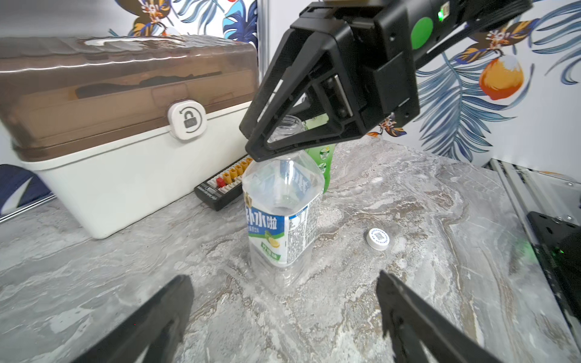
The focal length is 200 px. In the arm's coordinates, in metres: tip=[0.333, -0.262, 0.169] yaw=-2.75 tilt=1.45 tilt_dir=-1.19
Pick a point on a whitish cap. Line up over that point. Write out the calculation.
Whitish cap: pixel (379, 239)
Spot straight below the gripper: below the image
Error right in the image ≈ 0.148 m
Error up in the image ≈ 0.150 m
Image right, in the arm's axes = (cos(yaw), sin(yaw)) = (cos(-2.75), sin(-2.75)) = (-0.924, -0.382)
Image up, in the arm's axes = (-sin(yaw), cos(yaw)) = (0.382, -0.924)
Move = error right × image right + error up × image up = 0.148 × (-0.924, -0.382) + 0.150 × (0.382, -0.924) = (-0.079, -0.195) m
Target = tip + move = (0.333, -0.262) + (-0.079, -0.195) = (0.254, -0.457) m
Distance to move = √((-0.079)² + (-0.195)²) = 0.210 m
Lined up already (within 0.02 m)? 0.210 ≥ 0.02, so no
